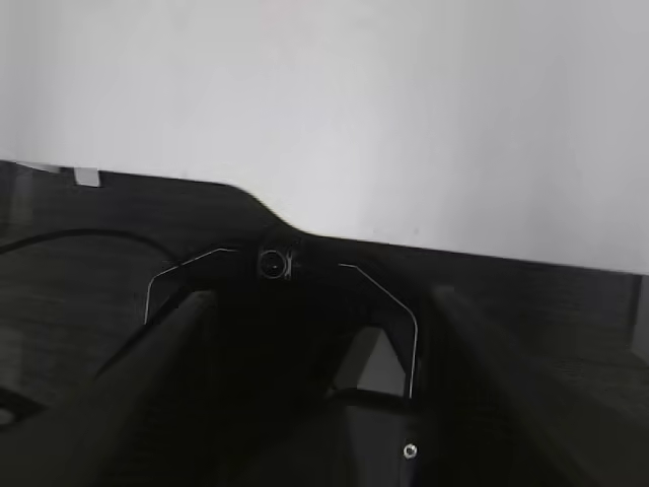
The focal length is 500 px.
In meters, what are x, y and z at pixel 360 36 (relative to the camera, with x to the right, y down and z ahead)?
(0.018, -0.102, 0.270)

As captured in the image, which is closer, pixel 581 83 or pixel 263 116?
pixel 581 83

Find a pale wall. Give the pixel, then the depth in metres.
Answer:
[325,91], 0.275 metres

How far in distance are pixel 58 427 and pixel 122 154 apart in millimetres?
257

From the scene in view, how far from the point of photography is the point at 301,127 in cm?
27.8

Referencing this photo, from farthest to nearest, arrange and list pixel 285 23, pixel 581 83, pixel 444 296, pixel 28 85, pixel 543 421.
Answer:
pixel 28 85
pixel 285 23
pixel 581 83
pixel 444 296
pixel 543 421

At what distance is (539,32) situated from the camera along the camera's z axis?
25.2 centimetres

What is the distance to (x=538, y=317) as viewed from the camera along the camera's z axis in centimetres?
25.6

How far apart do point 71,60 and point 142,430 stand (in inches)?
11.62

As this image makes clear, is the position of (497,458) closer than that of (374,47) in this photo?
Yes

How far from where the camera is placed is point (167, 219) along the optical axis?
13.03 inches

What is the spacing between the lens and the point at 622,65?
244mm

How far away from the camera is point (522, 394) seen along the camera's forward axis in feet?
0.246

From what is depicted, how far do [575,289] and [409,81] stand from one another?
137mm

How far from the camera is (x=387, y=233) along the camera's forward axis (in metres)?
0.270

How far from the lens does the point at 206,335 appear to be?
0.106m

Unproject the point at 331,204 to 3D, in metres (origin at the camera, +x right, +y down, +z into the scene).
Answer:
(0.002, -0.011, 0.276)

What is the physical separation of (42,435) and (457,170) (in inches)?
9.00
